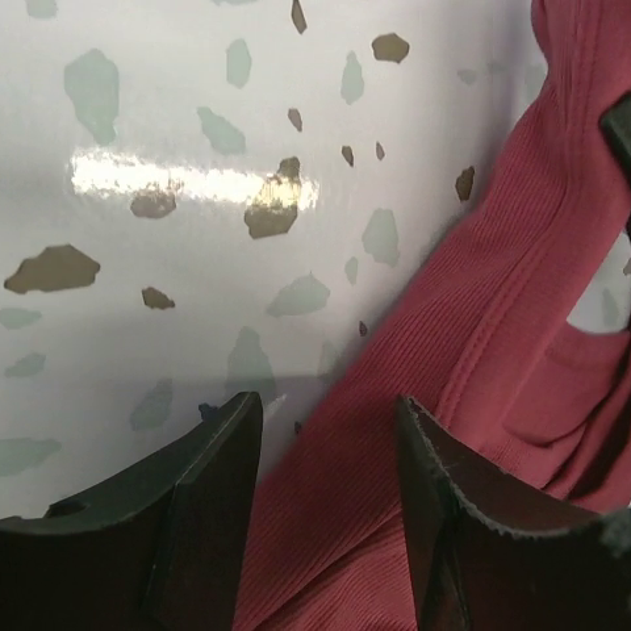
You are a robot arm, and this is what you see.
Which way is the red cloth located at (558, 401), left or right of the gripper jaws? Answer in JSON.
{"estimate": "right"}
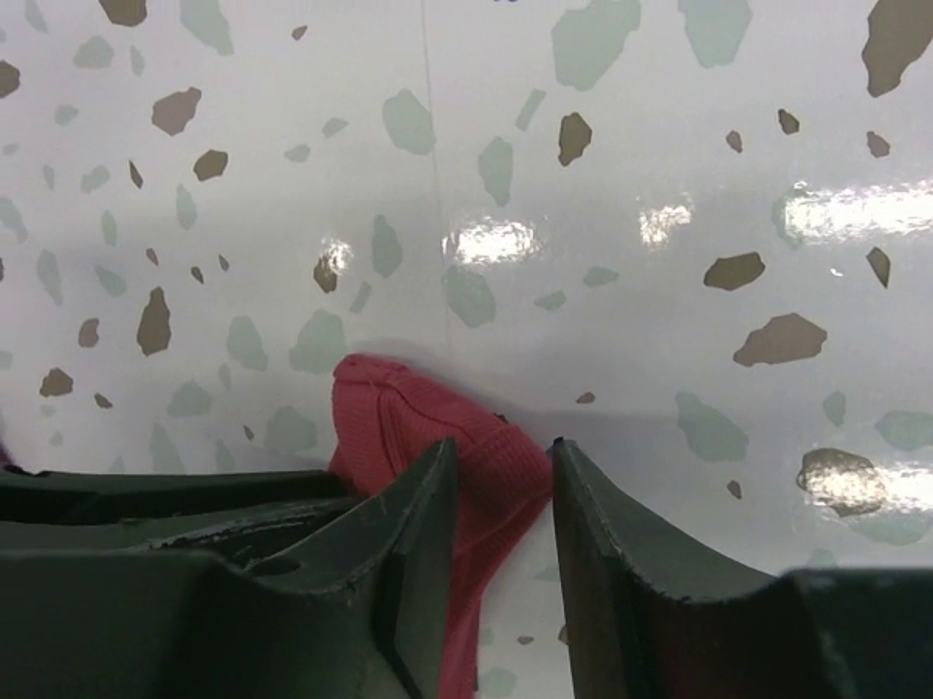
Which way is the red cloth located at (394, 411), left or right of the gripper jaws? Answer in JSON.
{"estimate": "left"}
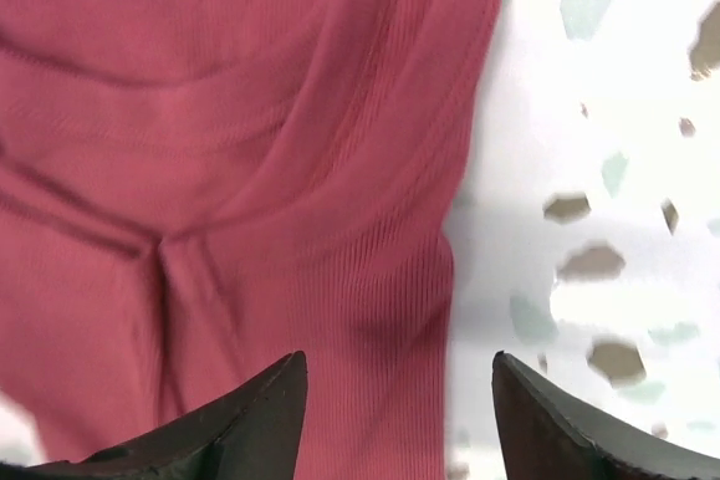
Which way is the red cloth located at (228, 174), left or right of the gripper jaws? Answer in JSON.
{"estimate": "left"}
